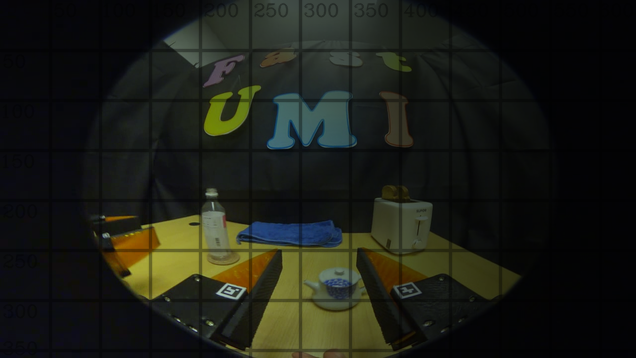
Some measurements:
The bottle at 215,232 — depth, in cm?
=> ~26.0 centimetres
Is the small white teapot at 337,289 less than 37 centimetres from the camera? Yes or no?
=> Yes
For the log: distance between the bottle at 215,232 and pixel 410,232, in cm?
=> ~44.0 centimetres
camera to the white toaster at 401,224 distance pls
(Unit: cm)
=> ~33.9 centimetres
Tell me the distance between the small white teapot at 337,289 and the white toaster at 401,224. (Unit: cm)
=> ~25.4 centimetres
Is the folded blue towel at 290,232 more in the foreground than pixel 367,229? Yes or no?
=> Yes
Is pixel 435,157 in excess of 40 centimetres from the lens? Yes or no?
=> Yes
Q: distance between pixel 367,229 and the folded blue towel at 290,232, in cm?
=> ~28.4 centimetres
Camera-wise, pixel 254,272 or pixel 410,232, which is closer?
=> Pixel 254,272
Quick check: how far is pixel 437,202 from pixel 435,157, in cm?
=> ~21.2 centimetres
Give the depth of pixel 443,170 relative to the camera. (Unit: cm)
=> ~51.2 centimetres
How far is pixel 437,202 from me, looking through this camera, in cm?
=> ~51.6 centimetres
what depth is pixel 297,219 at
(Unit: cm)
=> ~56.9 centimetres
